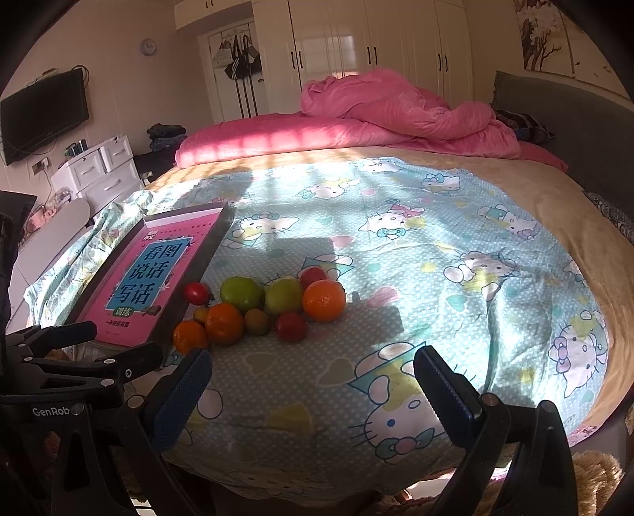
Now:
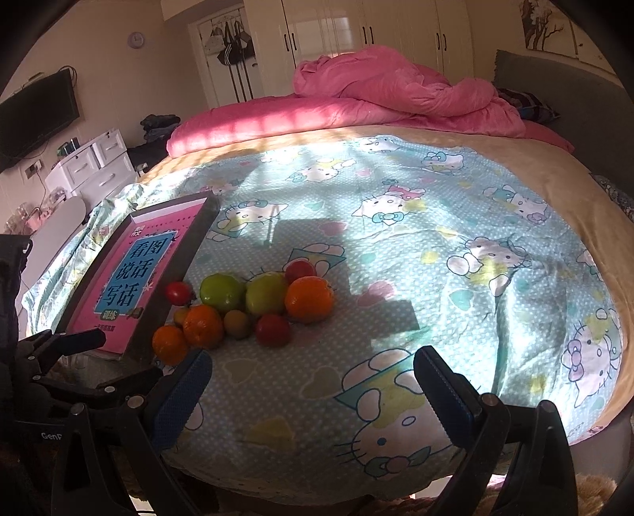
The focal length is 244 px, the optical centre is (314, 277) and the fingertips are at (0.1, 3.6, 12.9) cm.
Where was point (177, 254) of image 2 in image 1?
[195, 258]
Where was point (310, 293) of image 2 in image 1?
[326, 294]
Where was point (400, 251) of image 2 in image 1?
[402, 262]
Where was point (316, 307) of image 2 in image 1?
[331, 307]
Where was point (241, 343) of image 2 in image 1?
[260, 339]
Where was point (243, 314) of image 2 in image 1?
[263, 313]
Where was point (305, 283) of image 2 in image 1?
[321, 285]
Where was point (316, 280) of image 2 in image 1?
[331, 282]
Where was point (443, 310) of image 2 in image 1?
[441, 311]
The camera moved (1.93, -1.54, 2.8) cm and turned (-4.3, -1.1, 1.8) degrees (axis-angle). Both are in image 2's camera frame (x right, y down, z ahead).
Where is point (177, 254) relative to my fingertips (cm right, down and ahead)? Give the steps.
Same point in image 1: (195, 258)
Lens distortion: too large to triangulate
Depth by eye ≈ 27.3 cm
Right of the camera ≈ -17.3 cm
Down from the camera ≈ -3.0 cm
From the fingertips = (right, down, depth) − fingertips = (-17.3, -3.0, 27.3) − (0.1, 3.6, 12.9) = (-17.4, -6.6, 14.4) cm
Between the fingers? no
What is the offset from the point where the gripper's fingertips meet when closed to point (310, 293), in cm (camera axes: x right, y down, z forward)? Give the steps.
Same point in image 1: (326, 294)
Lens distortion: small
Without the rotation = (326, 294) rotated by (4.3, 1.1, -1.8) degrees = (331, 275)
Shift in x = 331 − 310 = 21 px
Pixels from centre = 331 − 314 = 17 px
Depth = (focal length × move right − pixels from centre × move ahead) / shift = (244 × 1.93 − 17 × 2.8) / 21 = (470.92 − 47.6) / 21 = 423.32 / 21 = 20.2 cm
Right of the camera = (x − centre x) × depth / focal length = (310 − 314) × 20.2 / 244 = -0.3 cm
Down from the camera = (y − centre y) × depth / focal length = (293 − 277) × 20.2 / 244 = 1.3 cm
From the fingertips = (right, down, depth) − fingertips = (-0.3, 1.3, 20.2) − (0.1, 3.6, 12.9) = (-0.4, -2.3, 7.3) cm
Between the fingers? no
